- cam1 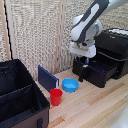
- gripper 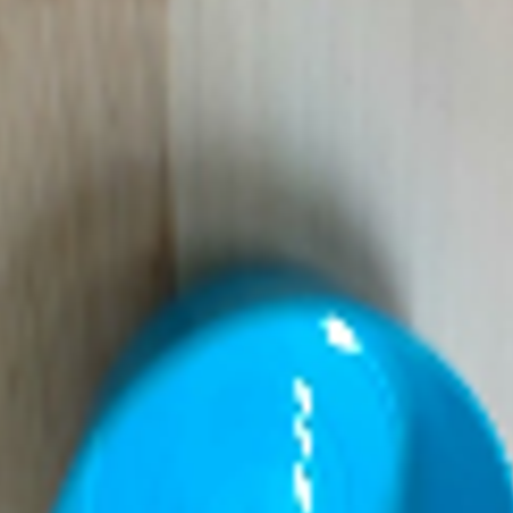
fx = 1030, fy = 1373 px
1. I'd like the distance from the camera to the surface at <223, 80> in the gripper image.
~24 centimetres
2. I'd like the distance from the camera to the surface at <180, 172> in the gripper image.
~25 centimetres
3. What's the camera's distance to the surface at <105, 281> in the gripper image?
~25 centimetres
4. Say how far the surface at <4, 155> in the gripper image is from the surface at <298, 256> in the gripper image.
~7 centimetres
